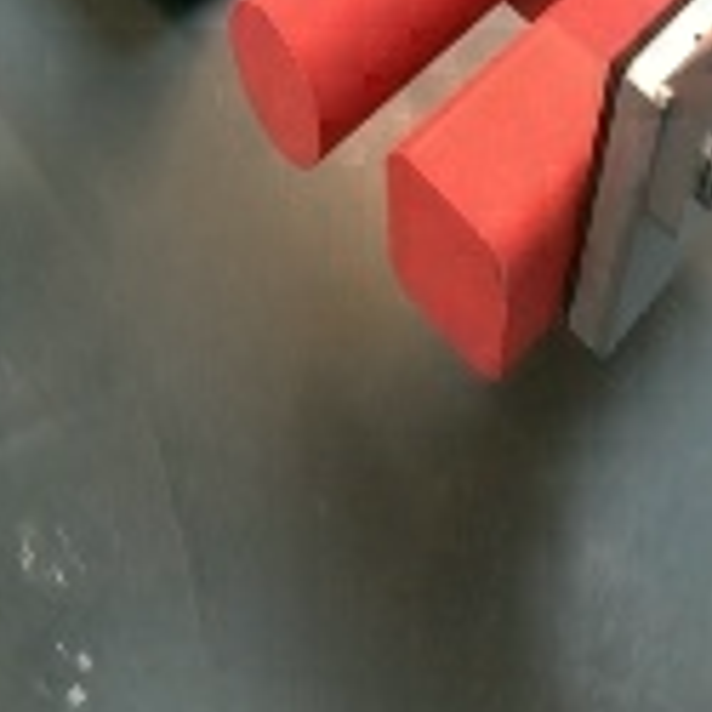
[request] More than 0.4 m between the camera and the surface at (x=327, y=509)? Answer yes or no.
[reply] No
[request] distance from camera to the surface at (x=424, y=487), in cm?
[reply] I'd say 17.0 cm.
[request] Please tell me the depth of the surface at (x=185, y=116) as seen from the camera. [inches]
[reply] I'd say 8.4 in.
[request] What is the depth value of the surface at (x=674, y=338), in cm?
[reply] The camera is 18.3 cm from the surface at (x=674, y=338).
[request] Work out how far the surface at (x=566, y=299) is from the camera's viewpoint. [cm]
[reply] It's about 12.9 cm away.
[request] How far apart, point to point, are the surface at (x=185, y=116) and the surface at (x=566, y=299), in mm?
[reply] Looks like 116 mm.
